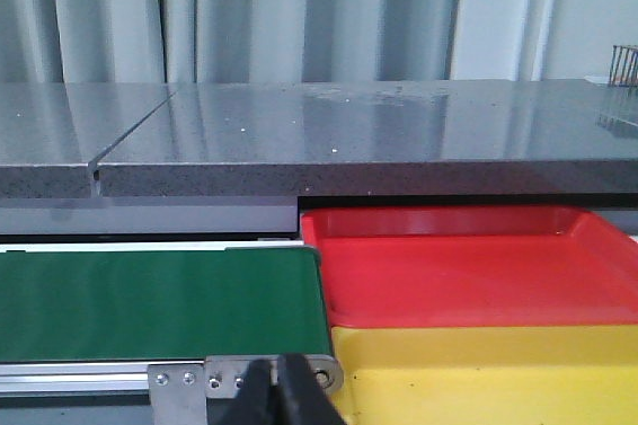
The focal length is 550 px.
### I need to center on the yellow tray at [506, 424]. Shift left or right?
Right.

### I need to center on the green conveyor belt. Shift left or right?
Left.

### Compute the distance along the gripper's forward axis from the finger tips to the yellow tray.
8.1 in.

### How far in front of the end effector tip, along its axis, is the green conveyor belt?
9.7 in.

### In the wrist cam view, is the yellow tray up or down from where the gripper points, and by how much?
6.5 in down.

